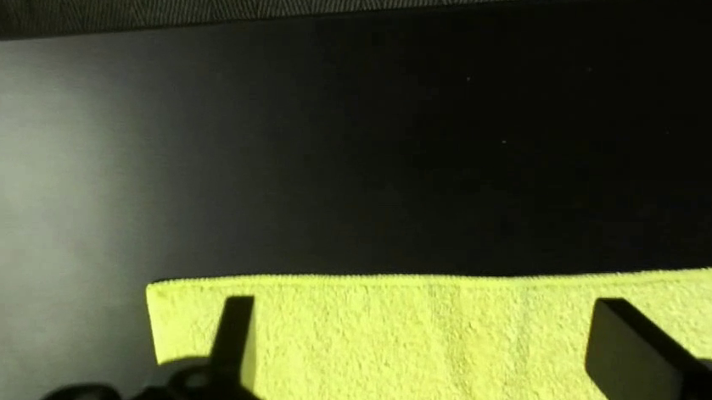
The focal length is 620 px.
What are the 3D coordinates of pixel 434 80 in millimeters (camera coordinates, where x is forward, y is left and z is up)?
(322, -39, 60)

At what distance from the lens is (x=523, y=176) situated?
13.07 inches

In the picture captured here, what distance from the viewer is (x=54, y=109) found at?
1.087 feet

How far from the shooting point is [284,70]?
32.2 centimetres

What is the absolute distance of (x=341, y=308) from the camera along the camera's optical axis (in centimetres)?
34.6

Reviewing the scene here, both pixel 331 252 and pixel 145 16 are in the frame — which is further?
pixel 145 16

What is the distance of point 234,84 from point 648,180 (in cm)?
21.7

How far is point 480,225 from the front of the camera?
339 mm

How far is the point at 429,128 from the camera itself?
12.92 inches

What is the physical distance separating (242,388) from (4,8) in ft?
3.803

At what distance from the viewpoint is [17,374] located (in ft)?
1.230

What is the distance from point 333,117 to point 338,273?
86 millimetres

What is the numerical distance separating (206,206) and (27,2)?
0.911 m

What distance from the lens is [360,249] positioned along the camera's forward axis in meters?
0.344

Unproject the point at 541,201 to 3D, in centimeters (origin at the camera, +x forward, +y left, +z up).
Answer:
(33.4, -9.6, -0.1)

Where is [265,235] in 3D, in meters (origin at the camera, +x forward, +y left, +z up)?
(0.344, 0.051, -0.020)

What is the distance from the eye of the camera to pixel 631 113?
0.322 m

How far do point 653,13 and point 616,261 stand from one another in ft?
0.407

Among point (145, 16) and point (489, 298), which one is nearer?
point (489, 298)

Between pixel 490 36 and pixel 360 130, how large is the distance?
7.8 cm
